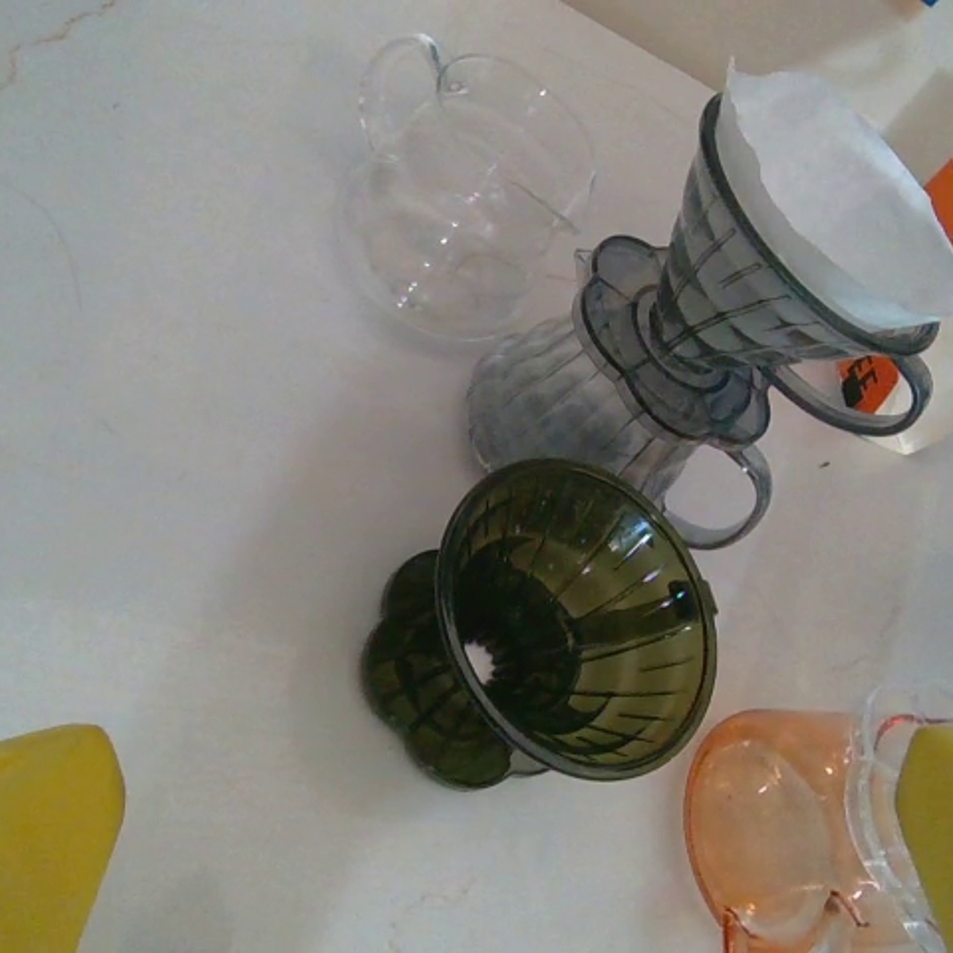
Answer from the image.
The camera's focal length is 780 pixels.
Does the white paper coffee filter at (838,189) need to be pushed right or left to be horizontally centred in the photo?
left
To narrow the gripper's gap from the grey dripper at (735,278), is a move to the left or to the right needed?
right
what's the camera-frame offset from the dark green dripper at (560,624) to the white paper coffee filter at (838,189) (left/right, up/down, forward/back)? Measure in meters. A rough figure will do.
0.08 meters to the right, then 0.15 meters up, then 0.07 meters back
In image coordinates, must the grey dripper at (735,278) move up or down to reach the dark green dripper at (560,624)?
down
